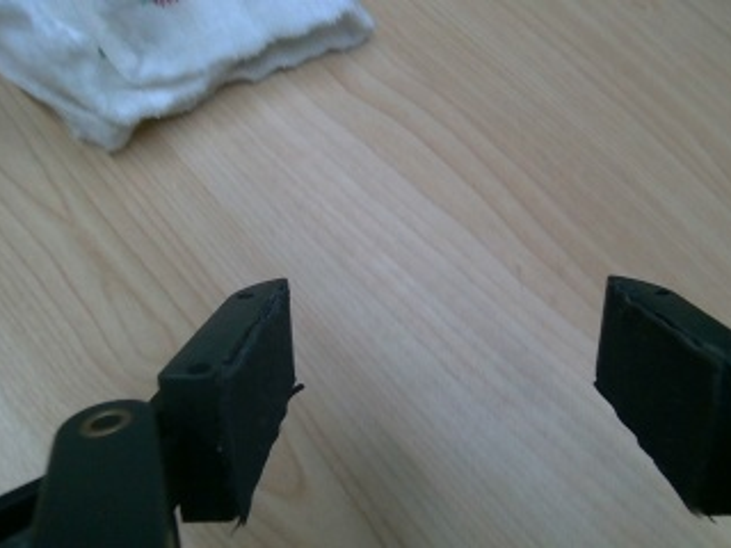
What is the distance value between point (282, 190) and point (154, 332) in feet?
0.198

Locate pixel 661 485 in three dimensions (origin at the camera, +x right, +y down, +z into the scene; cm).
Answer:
(9.5, 6.8, 15.1)

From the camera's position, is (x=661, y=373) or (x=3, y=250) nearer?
(x=661, y=373)

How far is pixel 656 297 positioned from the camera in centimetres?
8.3

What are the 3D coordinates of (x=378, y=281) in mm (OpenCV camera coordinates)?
(4, 3, 163)

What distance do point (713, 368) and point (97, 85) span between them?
18.7 cm

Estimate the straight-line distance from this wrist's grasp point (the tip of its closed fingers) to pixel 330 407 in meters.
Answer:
0.053

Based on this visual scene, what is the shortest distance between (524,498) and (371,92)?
6.14 inches

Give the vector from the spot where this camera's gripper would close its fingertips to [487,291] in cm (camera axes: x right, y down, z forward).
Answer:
(2.4, -0.1, 5.8)

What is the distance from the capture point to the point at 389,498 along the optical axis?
135 millimetres

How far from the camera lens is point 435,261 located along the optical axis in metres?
0.170

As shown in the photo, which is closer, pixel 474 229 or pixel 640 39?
pixel 474 229

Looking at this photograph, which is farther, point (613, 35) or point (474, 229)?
point (613, 35)

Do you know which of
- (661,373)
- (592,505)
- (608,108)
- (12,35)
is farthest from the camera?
(608,108)

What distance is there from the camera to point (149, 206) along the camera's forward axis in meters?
0.159

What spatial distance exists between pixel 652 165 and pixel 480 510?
0.168 meters

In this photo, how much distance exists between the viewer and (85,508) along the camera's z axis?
2.02 inches

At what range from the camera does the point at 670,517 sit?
147 millimetres

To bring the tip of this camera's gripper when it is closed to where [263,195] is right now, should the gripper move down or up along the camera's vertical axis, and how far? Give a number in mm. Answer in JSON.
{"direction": "up", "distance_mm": 33}

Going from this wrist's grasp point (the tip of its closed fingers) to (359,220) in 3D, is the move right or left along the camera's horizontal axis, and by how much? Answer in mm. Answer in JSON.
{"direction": "left", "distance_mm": 20}

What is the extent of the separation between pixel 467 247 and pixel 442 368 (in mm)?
46

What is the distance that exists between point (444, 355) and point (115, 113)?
130 mm

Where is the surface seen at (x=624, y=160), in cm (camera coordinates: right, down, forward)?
(11.5, -5.0, 21.1)

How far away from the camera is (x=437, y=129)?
0.197 m

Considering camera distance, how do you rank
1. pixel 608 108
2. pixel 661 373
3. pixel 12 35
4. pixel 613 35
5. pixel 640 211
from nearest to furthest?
pixel 661 373, pixel 12 35, pixel 640 211, pixel 608 108, pixel 613 35

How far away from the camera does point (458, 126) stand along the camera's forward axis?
0.200 meters

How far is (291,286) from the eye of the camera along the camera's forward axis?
0.157 metres
